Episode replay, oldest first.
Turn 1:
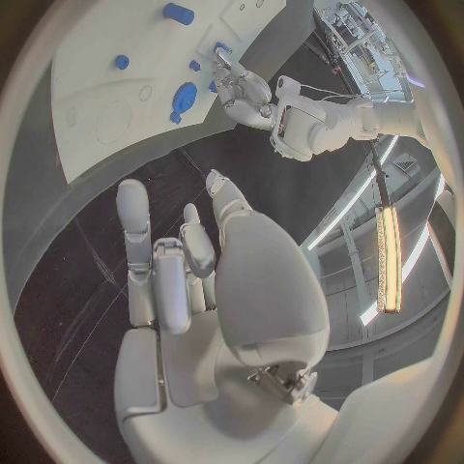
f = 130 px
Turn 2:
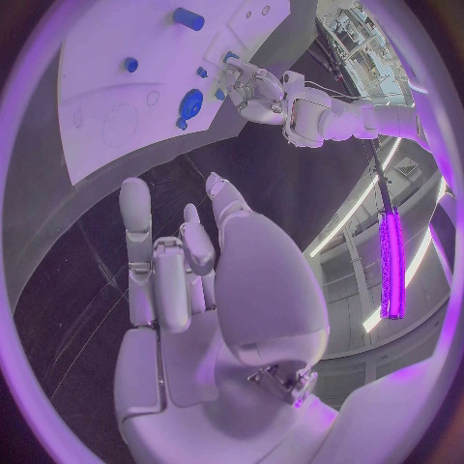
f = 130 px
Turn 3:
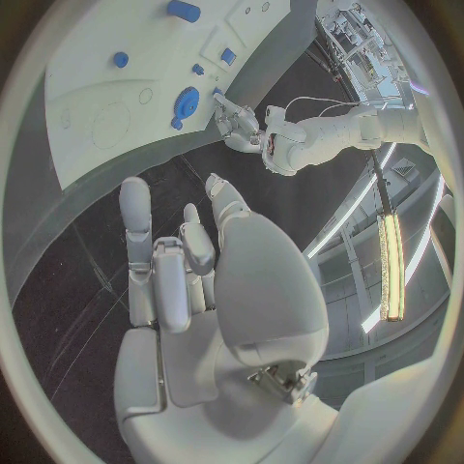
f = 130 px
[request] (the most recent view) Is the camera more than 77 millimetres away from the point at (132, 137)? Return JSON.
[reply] {"answer": true}
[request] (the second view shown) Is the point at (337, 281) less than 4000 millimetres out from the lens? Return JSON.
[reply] {"answer": true}
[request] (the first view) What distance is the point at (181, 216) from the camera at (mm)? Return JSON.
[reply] {"answer_mm": 802}
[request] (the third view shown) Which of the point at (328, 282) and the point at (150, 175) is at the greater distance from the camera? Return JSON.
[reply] {"answer": "point at (328, 282)"}
